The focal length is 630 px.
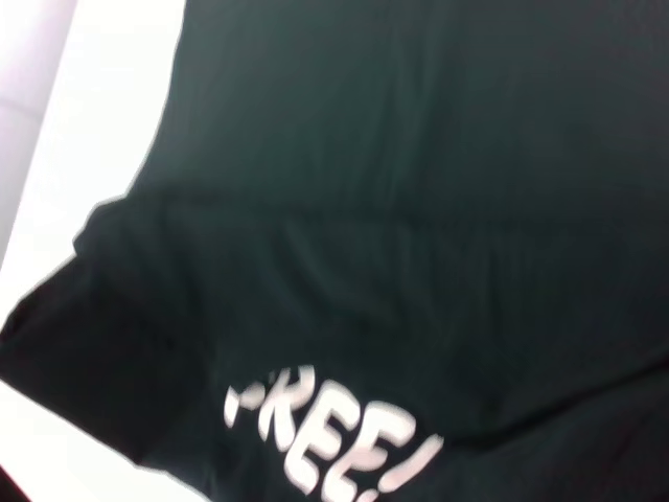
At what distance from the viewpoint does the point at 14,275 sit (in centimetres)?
76.3

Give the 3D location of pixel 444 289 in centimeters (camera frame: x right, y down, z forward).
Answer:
(5.4, 1.9, 32.9)

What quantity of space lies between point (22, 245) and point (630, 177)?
704 millimetres

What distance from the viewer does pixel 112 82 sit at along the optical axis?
695 mm

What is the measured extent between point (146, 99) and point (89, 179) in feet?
0.382

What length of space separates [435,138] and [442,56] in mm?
50

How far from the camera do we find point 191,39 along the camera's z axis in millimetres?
588

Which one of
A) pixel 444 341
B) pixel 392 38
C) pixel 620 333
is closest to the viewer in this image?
pixel 620 333

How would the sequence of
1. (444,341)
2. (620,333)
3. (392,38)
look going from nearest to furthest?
1. (620,333)
2. (444,341)
3. (392,38)

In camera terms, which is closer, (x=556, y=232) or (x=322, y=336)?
(x=556, y=232)

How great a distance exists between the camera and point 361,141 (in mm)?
399

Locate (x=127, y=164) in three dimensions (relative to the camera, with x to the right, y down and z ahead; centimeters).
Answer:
(-21.0, -8.6, 62.2)

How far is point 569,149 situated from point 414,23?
144mm

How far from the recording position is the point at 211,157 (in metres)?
0.515

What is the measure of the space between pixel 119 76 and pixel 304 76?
317 millimetres

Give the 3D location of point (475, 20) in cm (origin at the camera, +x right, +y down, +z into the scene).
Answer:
(7.5, -13.1, 36.0)

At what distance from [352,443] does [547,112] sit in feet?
0.659

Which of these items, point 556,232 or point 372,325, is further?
point 372,325

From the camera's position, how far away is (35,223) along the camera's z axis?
75.3 centimetres

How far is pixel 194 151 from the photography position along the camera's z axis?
0.537 m

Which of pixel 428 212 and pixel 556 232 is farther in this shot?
pixel 428 212

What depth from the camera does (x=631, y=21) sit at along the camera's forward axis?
295 mm

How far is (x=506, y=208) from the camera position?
31.8 cm
